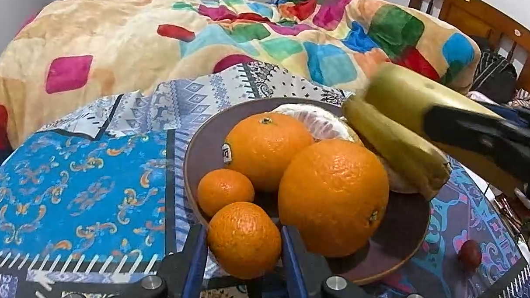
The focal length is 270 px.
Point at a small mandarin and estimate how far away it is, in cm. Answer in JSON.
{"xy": [245, 239], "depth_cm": 10.7}
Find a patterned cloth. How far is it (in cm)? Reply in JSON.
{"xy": [70, 188], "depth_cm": 18.1}
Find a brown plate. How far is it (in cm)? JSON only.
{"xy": [398, 245], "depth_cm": 15.1}
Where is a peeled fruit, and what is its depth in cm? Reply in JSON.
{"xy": [315, 120], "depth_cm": 20.5}
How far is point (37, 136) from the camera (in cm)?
27.7
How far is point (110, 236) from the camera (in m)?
0.160
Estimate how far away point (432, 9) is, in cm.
107.9
